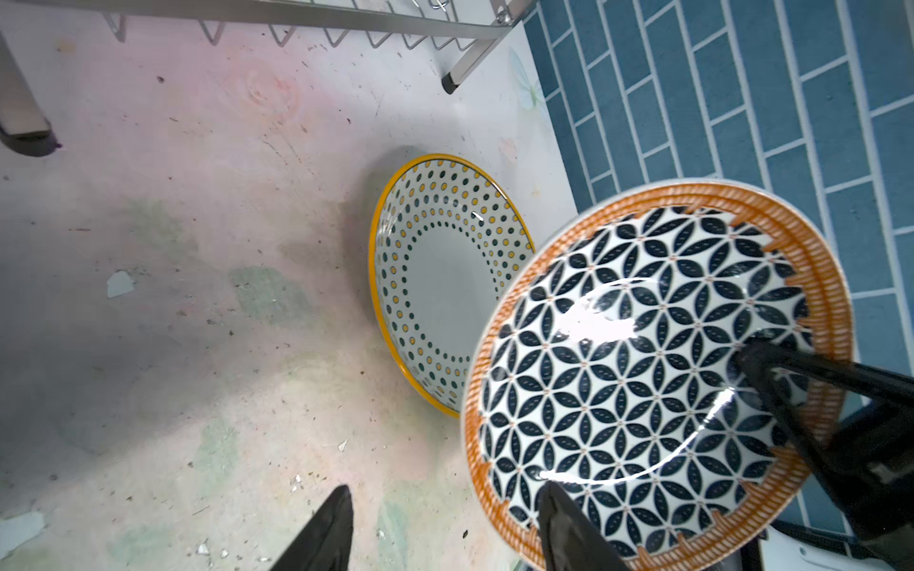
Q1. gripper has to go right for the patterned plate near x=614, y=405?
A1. yes

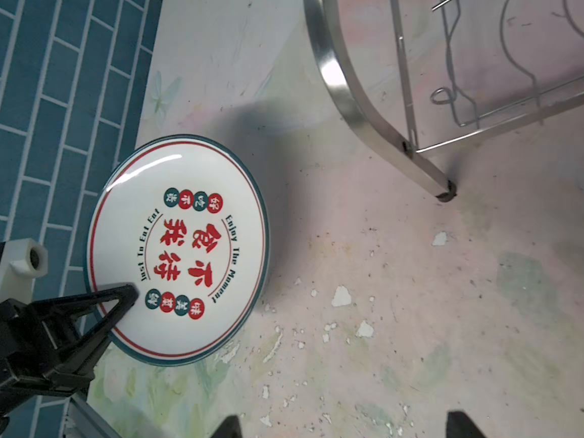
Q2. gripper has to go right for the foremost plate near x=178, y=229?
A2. no

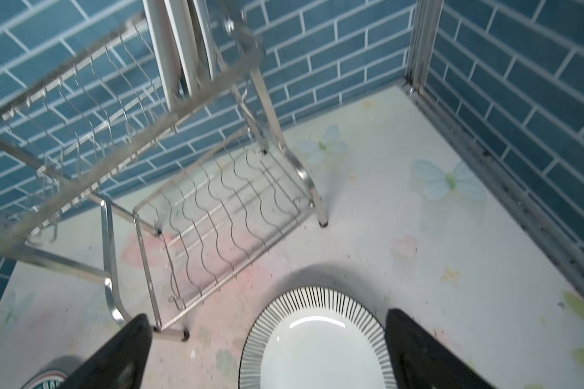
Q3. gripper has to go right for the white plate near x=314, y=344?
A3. yes

